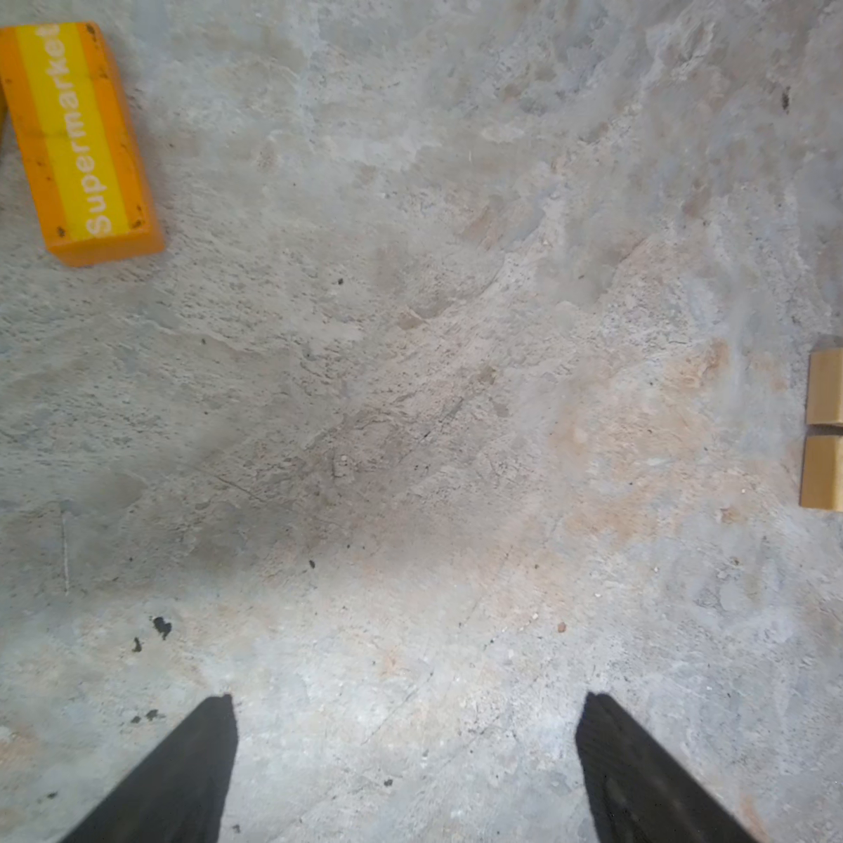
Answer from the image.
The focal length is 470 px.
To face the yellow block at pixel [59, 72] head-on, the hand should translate 10 centimetres left and 12 centimetres up.
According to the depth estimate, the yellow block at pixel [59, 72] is 13 centimetres from the camera.
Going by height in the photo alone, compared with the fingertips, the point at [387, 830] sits lower.
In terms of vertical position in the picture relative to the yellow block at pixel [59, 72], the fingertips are further down.
